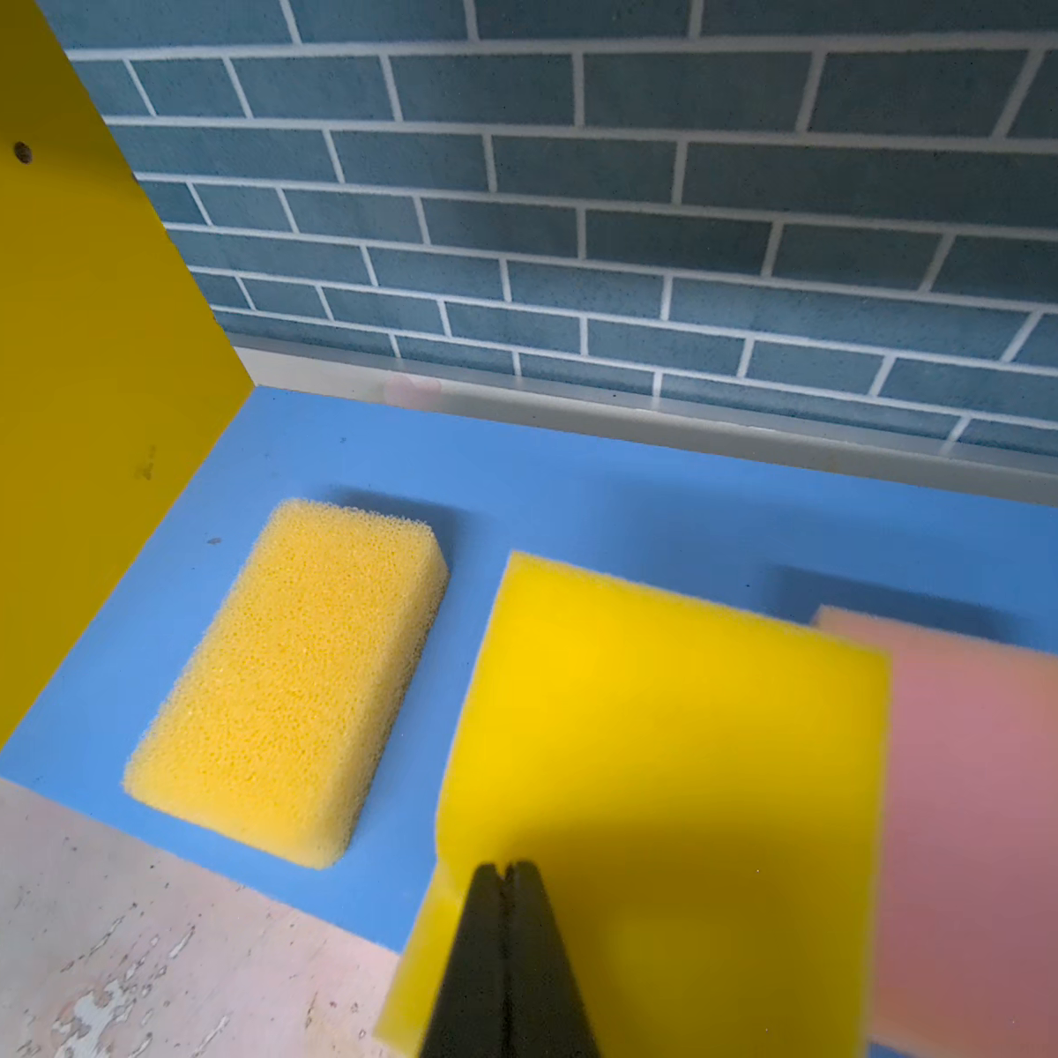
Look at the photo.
Prompt: Which way would a fan aimed from the pink sponge at column 1009, row 957 at the bright yellow sponge at column 264, row 743 push the air, left or right as seen by the camera?
Response: left

Prompt: Relative to the bright yellow sponge at column 264, row 743, is steering to the right a move toward or away from it?
Response: away from

